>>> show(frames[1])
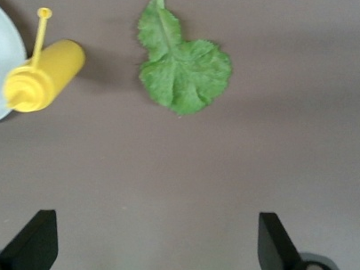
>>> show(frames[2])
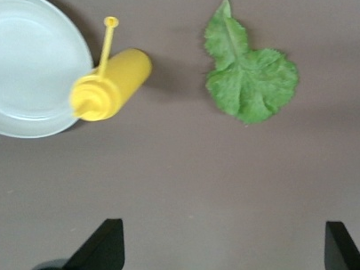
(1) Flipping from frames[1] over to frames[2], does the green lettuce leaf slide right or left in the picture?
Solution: right
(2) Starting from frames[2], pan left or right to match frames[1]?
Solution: right
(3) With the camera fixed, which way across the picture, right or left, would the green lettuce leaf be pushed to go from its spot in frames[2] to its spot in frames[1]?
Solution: left
